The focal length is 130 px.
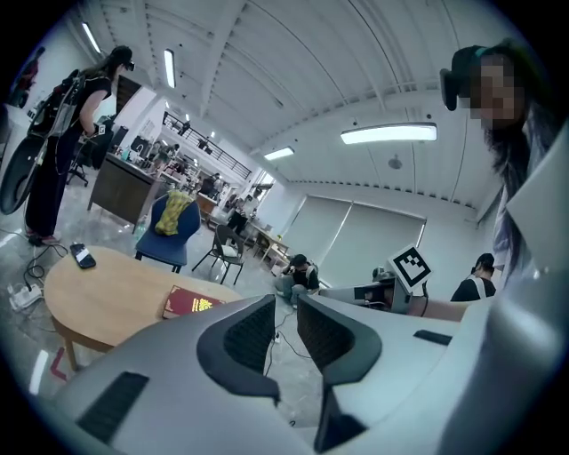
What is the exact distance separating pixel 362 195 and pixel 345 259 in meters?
1.561

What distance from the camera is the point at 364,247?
253.7cm

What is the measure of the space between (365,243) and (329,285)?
1.183 metres

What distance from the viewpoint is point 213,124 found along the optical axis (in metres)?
3.034

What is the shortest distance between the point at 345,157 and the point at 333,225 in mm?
1587

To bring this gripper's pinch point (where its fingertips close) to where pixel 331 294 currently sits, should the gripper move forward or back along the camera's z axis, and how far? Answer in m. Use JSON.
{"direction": "forward", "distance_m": 0.089}

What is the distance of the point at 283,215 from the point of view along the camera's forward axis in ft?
14.545

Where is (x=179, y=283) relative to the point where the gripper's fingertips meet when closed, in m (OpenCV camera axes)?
(-0.550, 0.224, 0.469)

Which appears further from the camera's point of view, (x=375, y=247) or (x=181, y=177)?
(x=181, y=177)

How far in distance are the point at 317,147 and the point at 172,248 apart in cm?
290.4

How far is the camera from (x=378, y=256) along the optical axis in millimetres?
2298

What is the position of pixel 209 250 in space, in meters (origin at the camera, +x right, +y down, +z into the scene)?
(-1.333, 0.347, 2.272)

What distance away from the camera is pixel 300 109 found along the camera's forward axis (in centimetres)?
178.5

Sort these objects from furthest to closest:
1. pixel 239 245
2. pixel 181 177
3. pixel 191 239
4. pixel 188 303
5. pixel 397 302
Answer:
pixel 181 177 > pixel 191 239 > pixel 239 245 > pixel 188 303 > pixel 397 302

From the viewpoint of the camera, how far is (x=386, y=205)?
237.8cm

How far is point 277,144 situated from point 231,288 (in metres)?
3.191

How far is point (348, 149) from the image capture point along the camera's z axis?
2072mm

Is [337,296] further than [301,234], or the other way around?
[301,234]

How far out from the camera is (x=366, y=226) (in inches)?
104.95

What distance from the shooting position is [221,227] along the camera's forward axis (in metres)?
1.597

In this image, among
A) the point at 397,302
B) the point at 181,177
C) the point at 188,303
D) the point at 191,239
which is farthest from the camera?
the point at 181,177

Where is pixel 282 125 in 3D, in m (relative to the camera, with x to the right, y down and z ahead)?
(-0.003, -2.181, 2.358)

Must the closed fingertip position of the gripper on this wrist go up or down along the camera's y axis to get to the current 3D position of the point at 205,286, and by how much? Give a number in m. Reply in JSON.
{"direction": "down", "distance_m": 0.275}

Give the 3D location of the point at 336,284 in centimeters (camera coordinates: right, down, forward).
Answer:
(114.9, 114.3, 263.9)

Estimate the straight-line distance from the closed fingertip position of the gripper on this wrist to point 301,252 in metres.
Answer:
3.504

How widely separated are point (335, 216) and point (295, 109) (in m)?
2.511
